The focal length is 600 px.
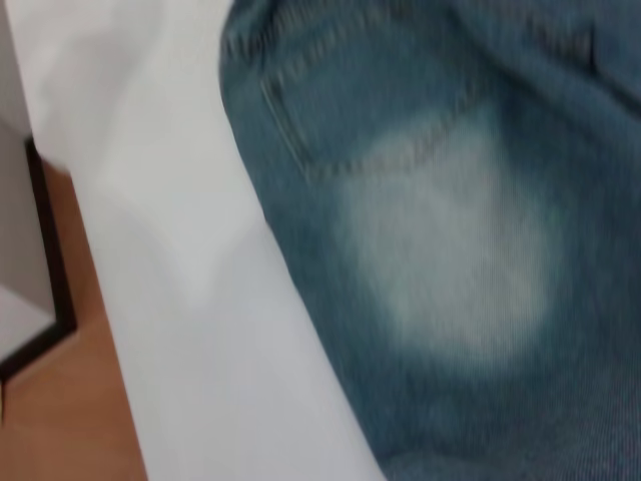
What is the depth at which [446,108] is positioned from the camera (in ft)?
1.056

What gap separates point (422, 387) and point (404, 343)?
0.022 metres

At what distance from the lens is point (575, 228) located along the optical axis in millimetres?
264

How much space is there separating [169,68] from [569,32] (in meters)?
0.285

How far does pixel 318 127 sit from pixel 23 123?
153.5 centimetres

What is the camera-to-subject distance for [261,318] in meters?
0.307

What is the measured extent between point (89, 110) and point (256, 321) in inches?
10.29

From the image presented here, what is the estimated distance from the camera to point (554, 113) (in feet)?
0.963

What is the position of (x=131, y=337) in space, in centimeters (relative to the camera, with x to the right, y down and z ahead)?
(-10.7, 5.2, 33.5)

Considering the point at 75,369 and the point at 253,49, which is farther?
the point at 75,369

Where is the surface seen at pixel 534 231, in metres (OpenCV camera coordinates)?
(0.092, -0.004, 0.271)

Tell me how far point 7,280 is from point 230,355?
3.593ft

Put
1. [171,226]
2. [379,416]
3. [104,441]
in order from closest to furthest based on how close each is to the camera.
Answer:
[379,416] < [171,226] < [104,441]

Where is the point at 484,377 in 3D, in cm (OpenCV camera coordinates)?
(6.4, 5.5, 24.7)

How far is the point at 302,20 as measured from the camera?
0.398 m

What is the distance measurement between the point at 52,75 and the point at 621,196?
0.462 meters

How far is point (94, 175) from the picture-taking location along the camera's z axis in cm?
42.4

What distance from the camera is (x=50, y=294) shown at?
1.324 metres

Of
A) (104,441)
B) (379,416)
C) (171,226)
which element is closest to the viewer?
(379,416)

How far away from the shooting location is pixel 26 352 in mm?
1315

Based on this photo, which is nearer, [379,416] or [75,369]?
[379,416]

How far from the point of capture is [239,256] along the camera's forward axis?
1.093 ft

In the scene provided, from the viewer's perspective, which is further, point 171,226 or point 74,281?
point 74,281
